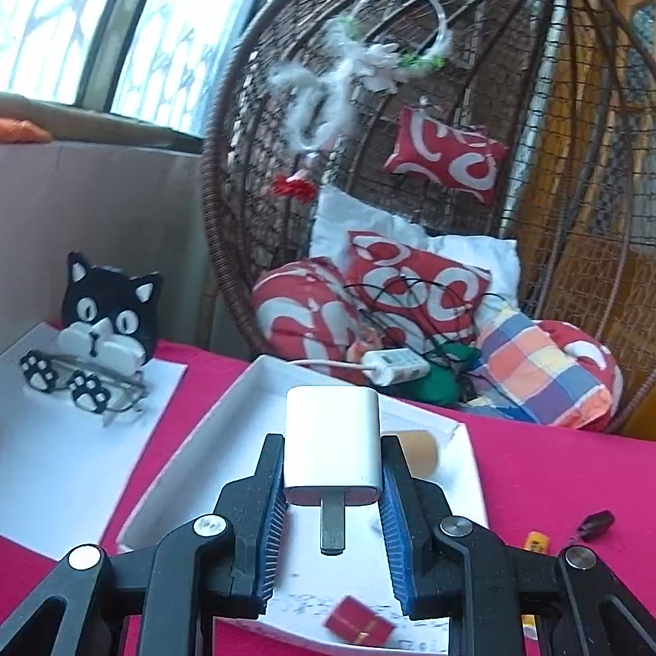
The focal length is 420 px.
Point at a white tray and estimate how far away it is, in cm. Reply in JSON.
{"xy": [193, 449], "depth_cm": 32.2}
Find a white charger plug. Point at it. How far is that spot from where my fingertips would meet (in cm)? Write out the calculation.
Where the fingertips would meet: pixel (328, 459), depth: about 13.1 cm
White charger plug: pixel (332, 449), depth: about 10.3 cm
Ahead = object depth - fingertip depth = 10.3 - 13.1 = -2.8 cm
Right of the fingertips: about 0.1 cm
Down from the fingertips: about -1.0 cm
Distance = sqrt(ahead^2 + right^2 + down^2) = sqrt((-2.8)^2 + 0.1^2 + (-1.0)^2) = 3.0 cm
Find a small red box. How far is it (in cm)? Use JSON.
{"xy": [359, 626], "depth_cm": 21.8}
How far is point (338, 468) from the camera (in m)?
0.10
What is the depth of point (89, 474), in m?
0.29
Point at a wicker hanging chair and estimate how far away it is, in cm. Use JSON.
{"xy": [443, 178], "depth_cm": 98.8}
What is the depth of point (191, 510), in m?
0.29
